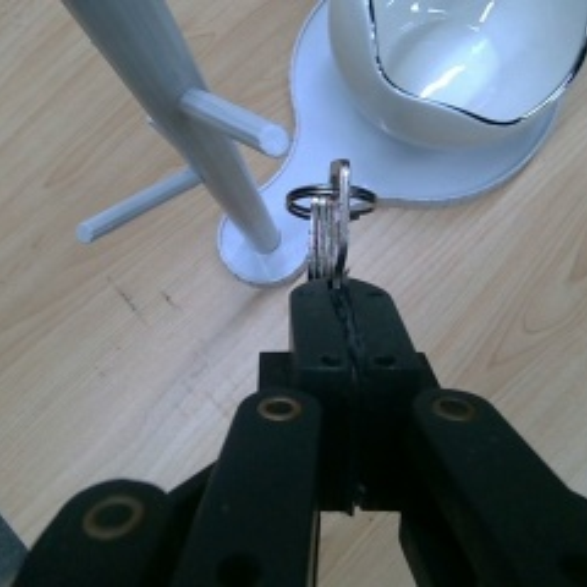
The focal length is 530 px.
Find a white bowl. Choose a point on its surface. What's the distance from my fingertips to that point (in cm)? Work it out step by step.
Where the fingertips would meet: pixel (326, 328), depth ~ 11.4 cm
White bowl: pixel (456, 67), depth ~ 32.7 cm
Ahead = object depth - fingertip depth = 32.7 - 11.4 = 21.3 cm
Right of the fingertips ~ 9.8 cm
Down from the fingertips ~ -14.8 cm
Distance = sqrt(ahead**2 + right**2 + down**2) = sqrt(21.3**2 + 9.8**2 + (-14.8)**2) = 27.7 cm
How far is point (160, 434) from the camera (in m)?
0.326
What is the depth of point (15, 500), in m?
0.328
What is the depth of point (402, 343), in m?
0.089
